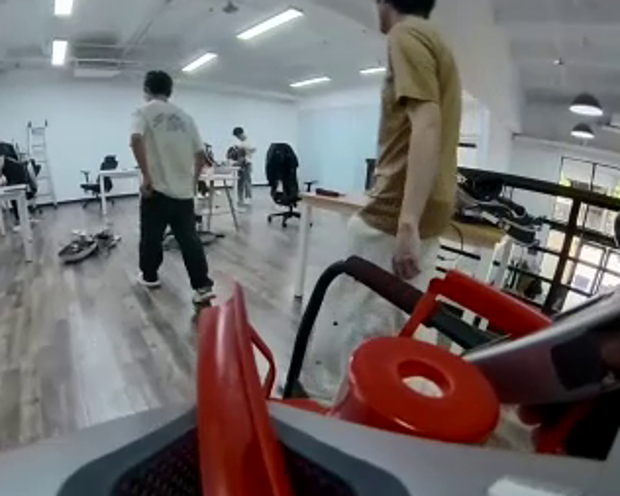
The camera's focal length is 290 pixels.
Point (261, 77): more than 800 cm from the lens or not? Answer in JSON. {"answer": false}
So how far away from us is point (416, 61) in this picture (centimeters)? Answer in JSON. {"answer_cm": 72.4}
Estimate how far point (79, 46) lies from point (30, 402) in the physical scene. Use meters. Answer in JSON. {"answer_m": 6.142}
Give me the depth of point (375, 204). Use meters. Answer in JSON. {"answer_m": 0.897}
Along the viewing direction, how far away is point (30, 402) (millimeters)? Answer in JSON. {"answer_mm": 791}
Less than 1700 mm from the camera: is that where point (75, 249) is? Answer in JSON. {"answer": false}
